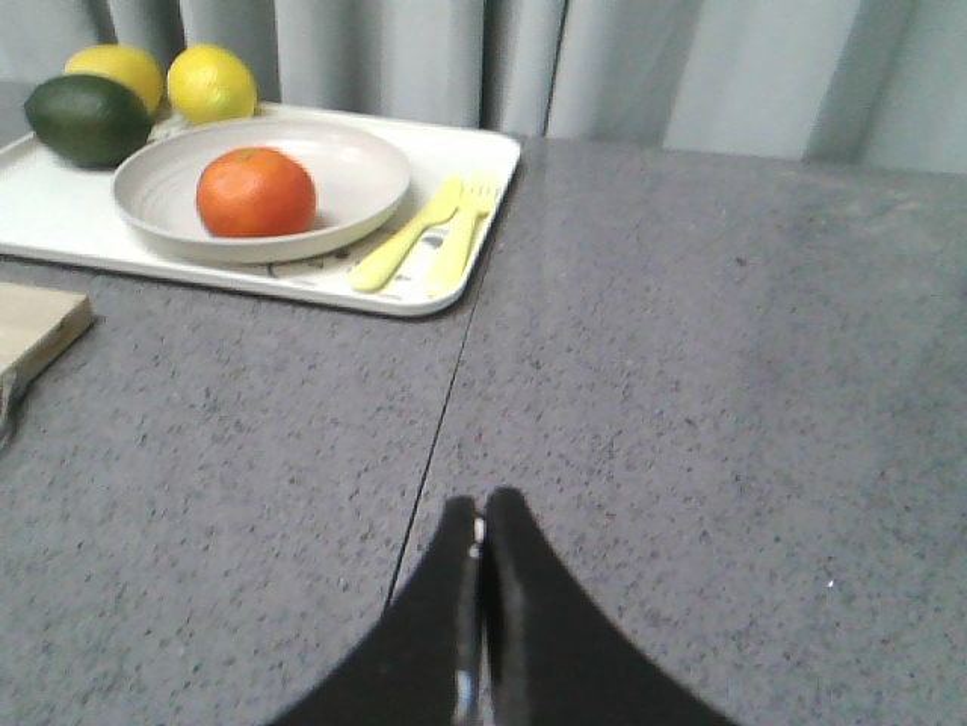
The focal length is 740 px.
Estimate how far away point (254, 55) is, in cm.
71.2
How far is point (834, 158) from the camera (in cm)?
67.5
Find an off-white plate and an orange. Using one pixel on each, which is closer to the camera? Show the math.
Off-white plate: pixel (357, 170), depth ≈ 60.0 cm
Orange: pixel (257, 192), depth ≈ 44.7 cm
Comparison: 44.7 < 60.0
Answer: orange
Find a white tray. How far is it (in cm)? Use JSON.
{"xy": [58, 212], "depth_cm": 52.2}
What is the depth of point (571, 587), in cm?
8.5
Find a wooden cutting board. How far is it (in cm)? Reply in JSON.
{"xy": [41, 318], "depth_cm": 39.7}
